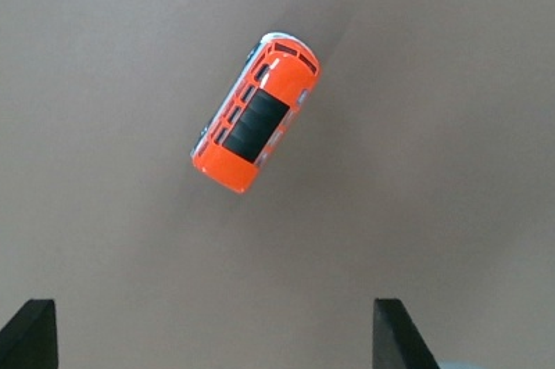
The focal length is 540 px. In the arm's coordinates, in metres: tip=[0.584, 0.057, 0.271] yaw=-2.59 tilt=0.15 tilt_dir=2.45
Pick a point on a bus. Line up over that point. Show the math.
Bus: pixel (255, 113)
Where the gripper would land: (220, 118)
Error right in the picture: about 0.025 m
Error up in the picture: about 0.007 m
Picture right, in the arm's axes = (cos(yaw), sin(yaw)) = (cos(-2.59), sin(-2.59)) = (-0.852, -0.524)
Picture up, in the arm's axes = (-sin(yaw), cos(yaw)) = (0.524, -0.852)
Move = error right * picture right + error up * picture up = 0.025 * (-0.852, -0.524) + 0.007 * (0.524, -0.852) = (-0.018, -0.019) m
New position = tip + move = (0.584, 0.057) + (-0.018, -0.019) = (0.566, 0.038) m
Distance to move = sqrt((-0.018)^2 + (-0.019)^2) = 0.026 m
Lined up to begin with (within 0.02 m)? 0.026 >= 0.02, so no
